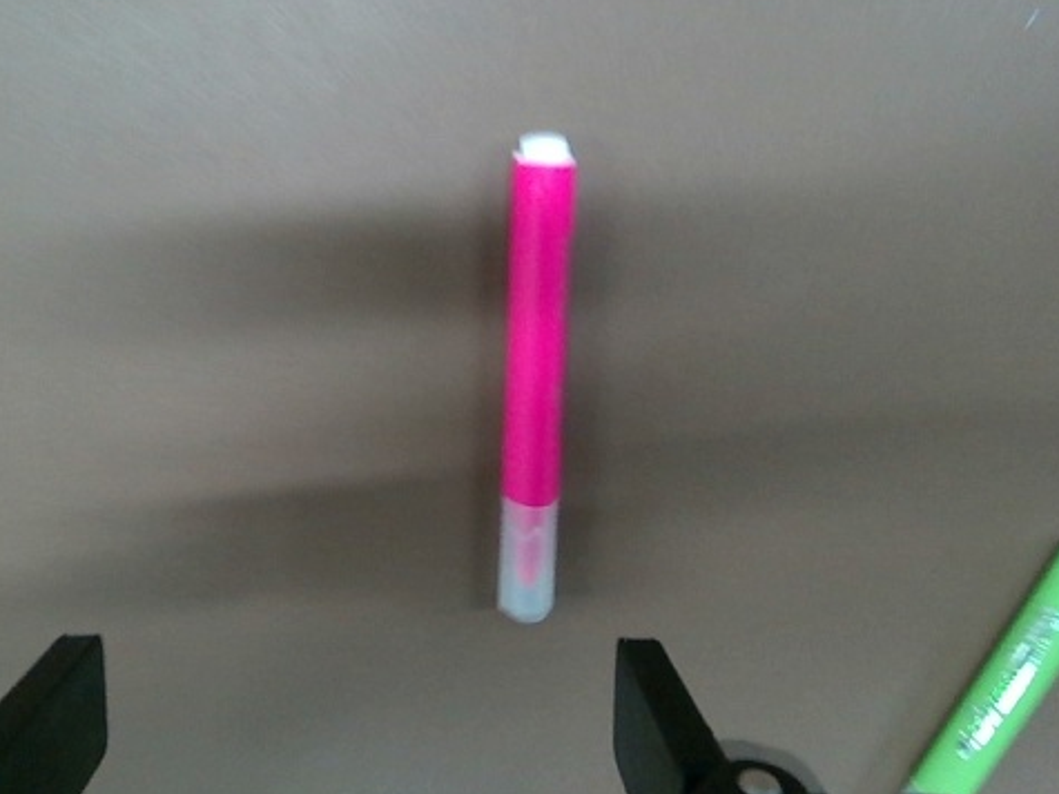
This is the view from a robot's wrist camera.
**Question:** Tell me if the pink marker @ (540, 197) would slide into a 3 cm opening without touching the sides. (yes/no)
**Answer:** Yes.

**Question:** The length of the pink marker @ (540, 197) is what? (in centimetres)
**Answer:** About 13.5 cm.

